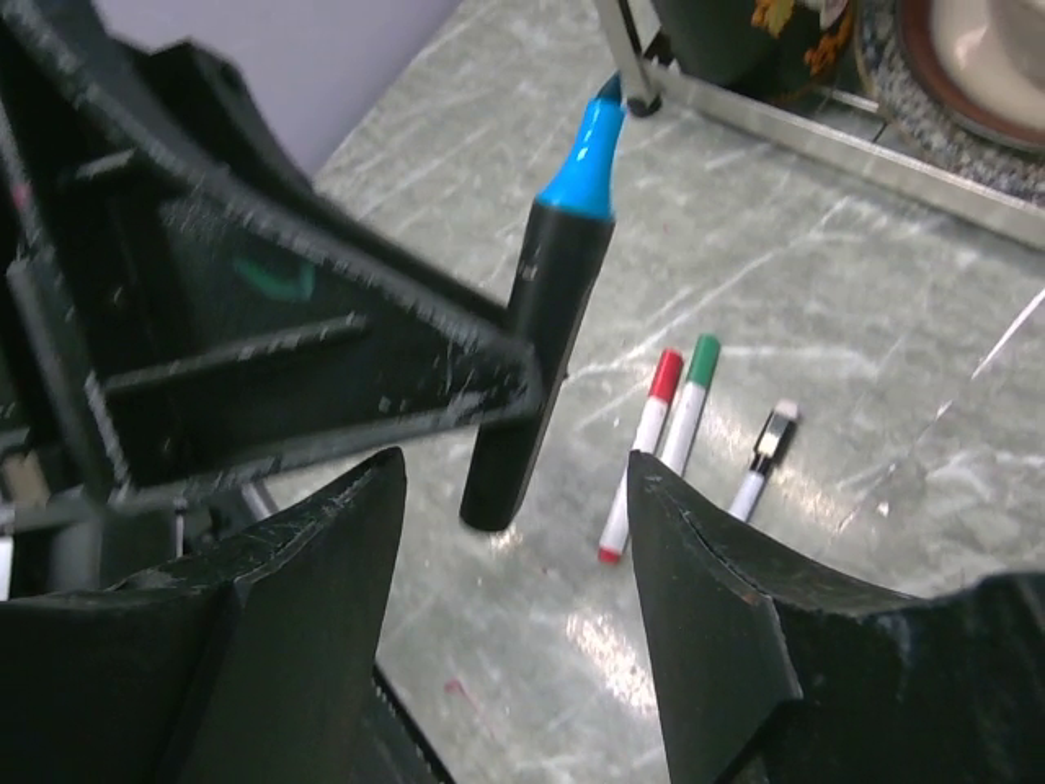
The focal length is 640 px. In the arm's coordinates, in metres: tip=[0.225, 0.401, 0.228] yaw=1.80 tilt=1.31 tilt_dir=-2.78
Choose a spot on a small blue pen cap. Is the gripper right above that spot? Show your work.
Small blue pen cap: at (578, 191)
Where the gripper would land: (511, 468)
Offset right in the image ≈ 0.033 m
Offset up in the image ≈ 0.041 m
Image right, in the arm's axes = (cos(yaw), sin(yaw)) = (cos(1.80), sin(1.80)) = (-0.227, 0.974)
Image up, in the arm's axes = (-sin(yaw), cos(yaw)) = (-0.974, -0.227)
Move = offset right * image right + offset up * image up = 0.033 * (-0.227, 0.974) + 0.041 * (-0.974, -0.227) = (-0.047, 0.023) m
New position = tip + move = (0.225, 0.401) + (-0.047, 0.023) = (0.178, 0.424) m
Distance to move = sqrt((-0.047)^2 + 0.023^2) = 0.052 m
Lined up (within 0.02 m)? 0.052 >= 0.02, so no
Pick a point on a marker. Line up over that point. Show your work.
Marker: at (670, 368)
Where the gripper would land: (511, 468)
Offset right in the image ≈ -0.007 m, ignoring height (the point only appears right of the landing spot because of the viewpoint)
Offset up in the image ≈ 0.111 m
Image right, in the arm's axes = (cos(yaw), sin(yaw)) = (cos(1.80), sin(1.80)) = (-0.227, 0.974)
Image up, in the arm's axes = (-sin(yaw), cos(yaw)) = (-0.974, -0.227)
Move = offset right * image right + offset up * image up = -0.007 * (-0.227, 0.974) + 0.111 * (-0.974, -0.227) = (-0.107, -0.032) m
New position = tip + move = (0.225, 0.401) + (-0.107, -0.032) = (0.118, 0.369) m
Distance to move = sqrt((-0.107)^2 + (-0.032)^2) = 0.112 m
Already lined up (within 0.02 m)? 0.112 >= 0.02, so no
